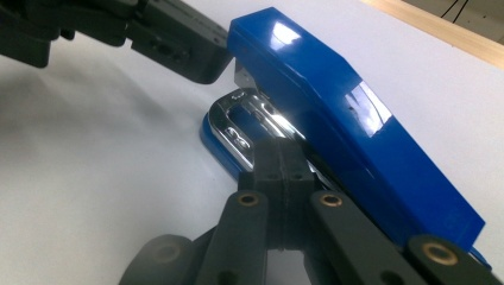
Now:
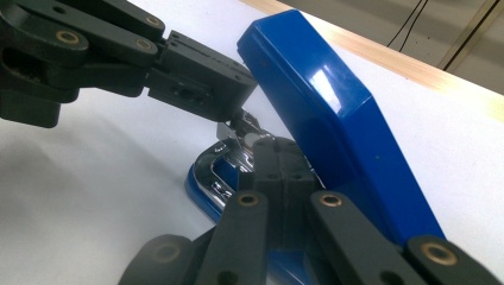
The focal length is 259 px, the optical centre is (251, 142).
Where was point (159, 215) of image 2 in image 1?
[172, 157]
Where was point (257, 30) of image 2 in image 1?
moved
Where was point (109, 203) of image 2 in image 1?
[125, 142]
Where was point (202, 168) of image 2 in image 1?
[217, 113]
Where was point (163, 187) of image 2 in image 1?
[178, 131]
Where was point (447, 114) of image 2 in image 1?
[496, 87]
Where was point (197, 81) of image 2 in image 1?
moved
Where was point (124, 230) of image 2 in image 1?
[136, 168]
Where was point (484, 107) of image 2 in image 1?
out of view
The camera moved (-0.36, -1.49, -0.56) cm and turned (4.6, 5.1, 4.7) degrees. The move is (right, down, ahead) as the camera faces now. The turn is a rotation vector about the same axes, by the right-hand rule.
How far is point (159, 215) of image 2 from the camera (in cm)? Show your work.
Same point in image 1: (172, 157)
Lens distortion: small
With the camera's turn undone = (172, 157) rotated by (-4.6, -5.1, -4.7) degrees = (148, 187)
Shift in y = 187 - 215 = -28 px
Pixels from centre = 187 - 142 = 45 px
Depth = (focal length · move down - pixels from centre · move ahead) / shift = (259 · (-1.49) - 45 · (-0.56)) / (-28) = (-385.91 - (-25.2)) / (-28) = -360.71 / (-28) = 12.9 cm
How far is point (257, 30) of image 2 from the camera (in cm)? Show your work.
Same point in image 1: it moved, so can't triangulate
Depth by eye ≈ 7.4 cm
